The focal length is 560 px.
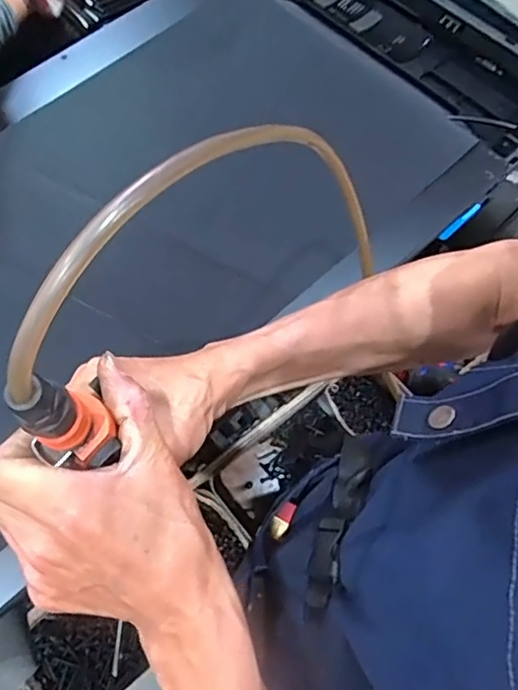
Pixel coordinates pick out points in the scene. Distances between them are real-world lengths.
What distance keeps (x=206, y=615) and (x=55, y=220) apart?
52.3cm

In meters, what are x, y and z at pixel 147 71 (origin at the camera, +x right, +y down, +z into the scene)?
(-0.165, -0.389, 0.750)

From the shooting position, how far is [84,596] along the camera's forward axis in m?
0.271

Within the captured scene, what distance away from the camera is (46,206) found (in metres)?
0.649

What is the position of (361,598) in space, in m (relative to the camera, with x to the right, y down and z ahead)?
(0.053, 0.150, 0.366)

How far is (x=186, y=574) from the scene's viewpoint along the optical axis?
0.925 feet

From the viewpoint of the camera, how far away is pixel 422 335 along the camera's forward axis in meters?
0.416

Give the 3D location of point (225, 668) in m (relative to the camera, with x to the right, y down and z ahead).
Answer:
(-0.022, 0.157, 0.285)

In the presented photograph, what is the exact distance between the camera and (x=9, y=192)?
0.625m

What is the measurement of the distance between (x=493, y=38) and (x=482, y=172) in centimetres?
25.4

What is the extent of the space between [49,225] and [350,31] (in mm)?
520

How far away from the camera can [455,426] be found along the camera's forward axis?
0.315m

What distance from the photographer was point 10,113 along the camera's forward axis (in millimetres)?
624

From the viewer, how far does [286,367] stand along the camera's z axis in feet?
1.277

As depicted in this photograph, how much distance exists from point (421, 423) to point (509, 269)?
0.143 metres

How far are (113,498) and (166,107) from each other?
0.690m

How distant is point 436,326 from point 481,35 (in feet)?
2.003

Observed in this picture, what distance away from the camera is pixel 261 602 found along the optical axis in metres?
0.476
